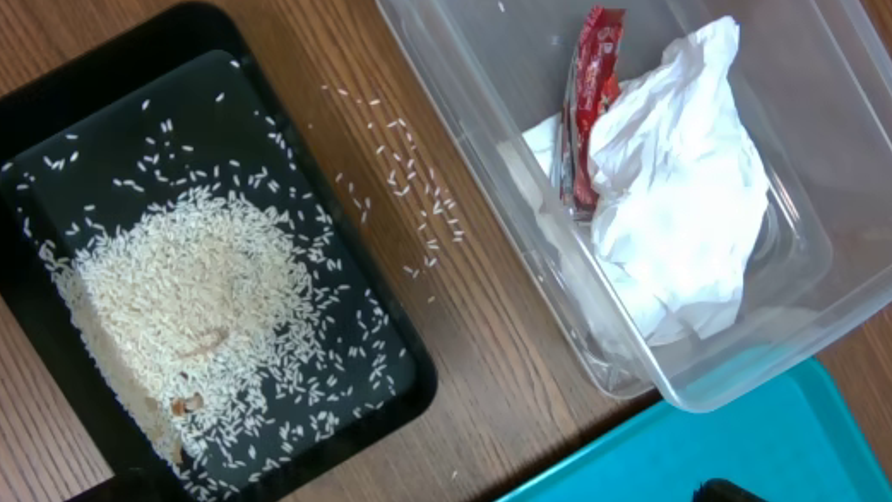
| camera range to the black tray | 0.319 m |
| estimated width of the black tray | 0.194 m |
